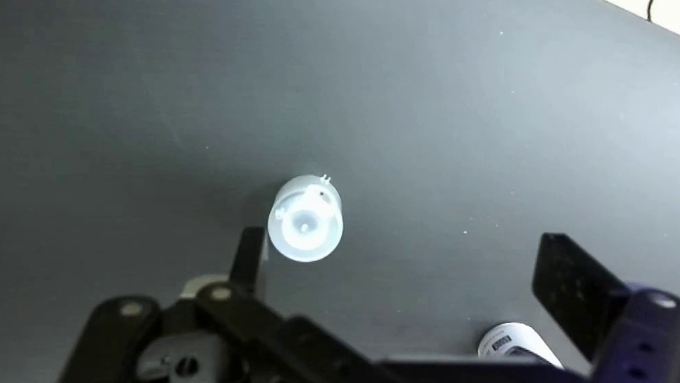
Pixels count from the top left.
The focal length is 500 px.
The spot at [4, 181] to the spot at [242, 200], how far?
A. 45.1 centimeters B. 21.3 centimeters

B

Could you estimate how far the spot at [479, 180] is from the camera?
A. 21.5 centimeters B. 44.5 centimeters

B

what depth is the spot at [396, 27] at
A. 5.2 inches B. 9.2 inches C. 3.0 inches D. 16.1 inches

D

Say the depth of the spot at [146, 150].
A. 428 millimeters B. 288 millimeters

A

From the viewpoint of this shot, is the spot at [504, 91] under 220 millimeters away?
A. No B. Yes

A

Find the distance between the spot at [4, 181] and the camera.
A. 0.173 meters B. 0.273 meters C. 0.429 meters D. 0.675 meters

C

